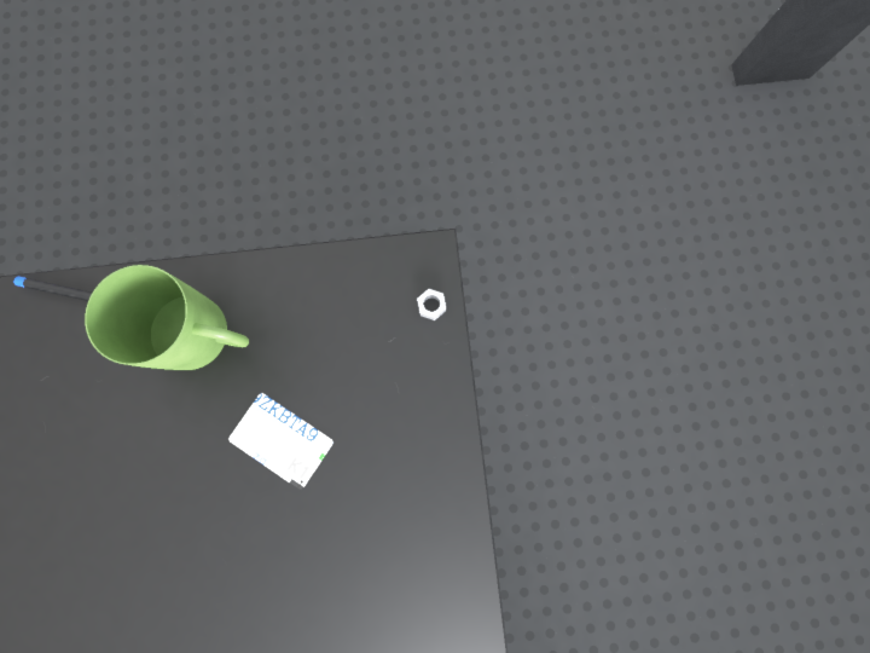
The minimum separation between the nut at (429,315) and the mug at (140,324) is 161 mm.
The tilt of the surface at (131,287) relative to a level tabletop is 88°.
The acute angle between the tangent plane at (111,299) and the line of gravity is 1°.
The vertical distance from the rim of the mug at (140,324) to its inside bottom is 93 mm.
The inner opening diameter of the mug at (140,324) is 80 mm.
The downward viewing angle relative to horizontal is 81°.
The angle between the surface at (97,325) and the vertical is 1°.
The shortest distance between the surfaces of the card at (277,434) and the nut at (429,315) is 148 mm.
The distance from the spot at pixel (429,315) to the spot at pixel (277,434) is 186 mm.
